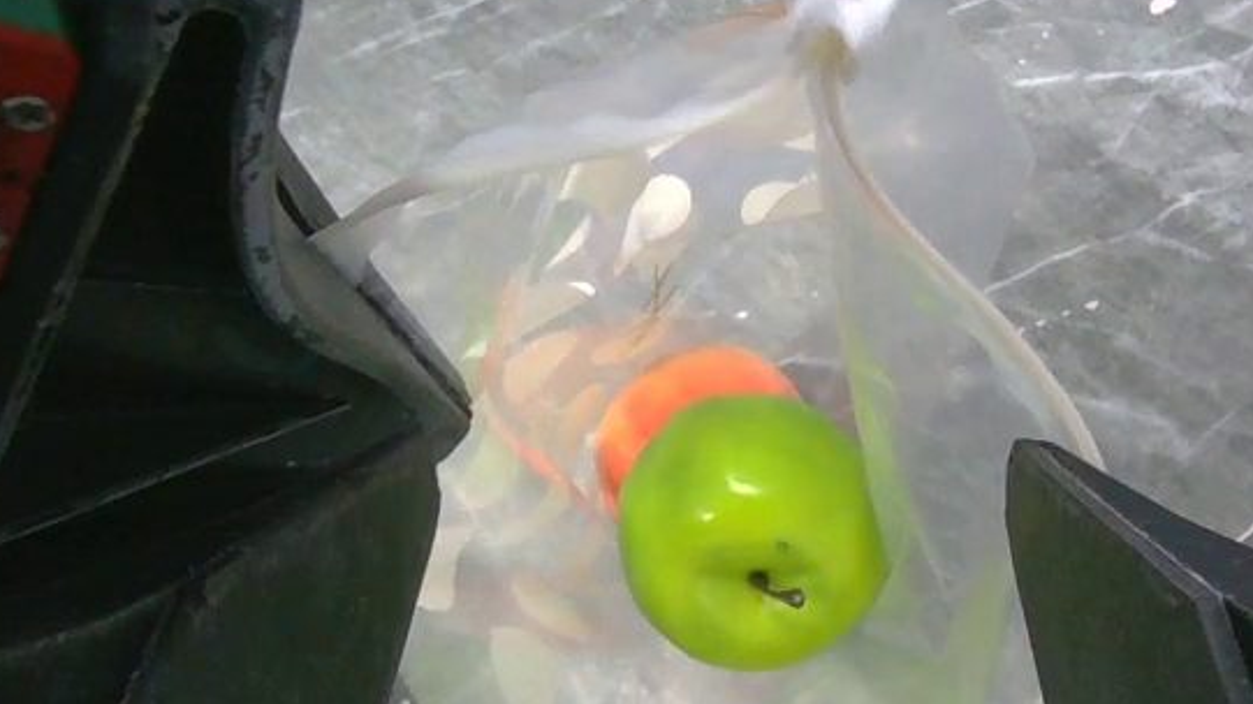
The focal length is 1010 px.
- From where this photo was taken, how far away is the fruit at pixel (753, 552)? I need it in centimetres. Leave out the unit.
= 27.5
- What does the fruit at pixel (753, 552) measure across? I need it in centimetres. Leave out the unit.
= 7.3
